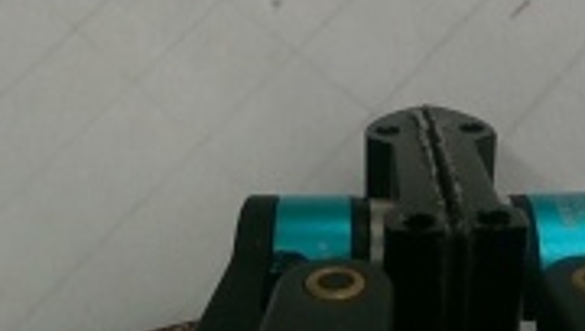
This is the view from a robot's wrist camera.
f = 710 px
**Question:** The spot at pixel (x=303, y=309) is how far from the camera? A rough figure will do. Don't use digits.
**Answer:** seven centimetres

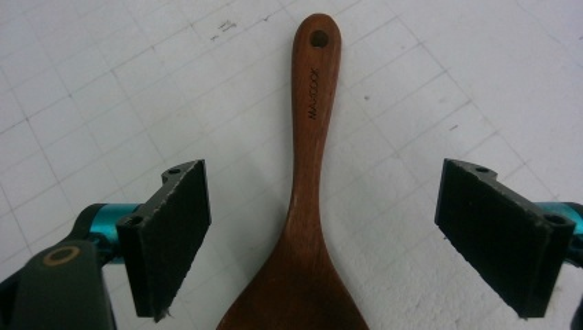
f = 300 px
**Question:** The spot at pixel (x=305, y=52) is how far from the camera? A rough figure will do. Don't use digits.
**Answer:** fourteen centimetres

